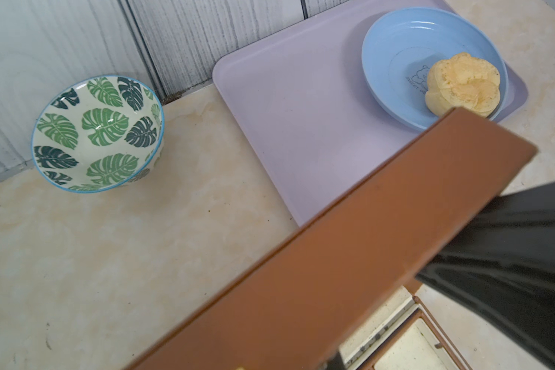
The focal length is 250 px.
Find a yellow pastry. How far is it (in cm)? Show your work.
Position in the image: (463, 79)
Edge pixels: (427, 84), (499, 84)
Size in pixels = 499 − 427 = 72 px
True size ≈ 8.6 cm
Distance from the camera = focal length × true size ÷ size in pixels = 250 × 8.6 ÷ 72 = 29.9 cm
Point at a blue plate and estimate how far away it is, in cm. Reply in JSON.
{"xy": [414, 37], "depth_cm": 37.6}
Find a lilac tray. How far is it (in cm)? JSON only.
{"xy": [322, 134], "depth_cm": 31.9}
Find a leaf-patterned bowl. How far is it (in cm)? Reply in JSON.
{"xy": [96, 139], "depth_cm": 28.4}
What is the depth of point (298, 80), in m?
0.344
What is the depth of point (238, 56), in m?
0.344
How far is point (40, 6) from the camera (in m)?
0.210
